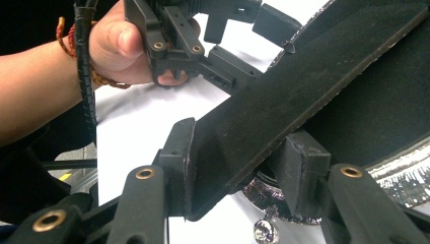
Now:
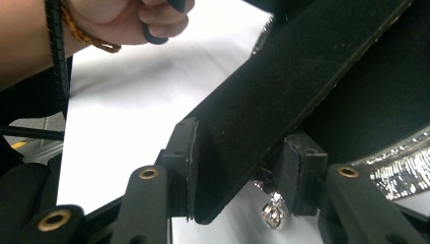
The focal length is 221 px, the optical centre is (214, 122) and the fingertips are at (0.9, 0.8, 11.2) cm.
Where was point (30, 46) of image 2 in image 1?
[60, 94]
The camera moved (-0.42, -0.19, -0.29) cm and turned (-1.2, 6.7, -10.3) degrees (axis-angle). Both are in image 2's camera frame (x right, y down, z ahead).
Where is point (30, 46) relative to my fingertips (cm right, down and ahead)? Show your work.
Match in image 1: (60, 94)
Lens distortion: small
Without the rotation = (60, 94) rotated by (1.2, -6.7, 10.3) degrees = (26, 54)
Shift in y = 54 - 46 = 8 px, too small to triangulate
Estimated depth: about 21.2 cm
Right of the camera: about -17.8 cm
Down from the camera: about -7.4 cm
Offset = (right, down, depth) - fingertips = (-17.8, -7.4, 21.2) - (0.9, 0.8, 11.2) = (-18.7, -8.2, 10.0) cm
Between the fingers? no
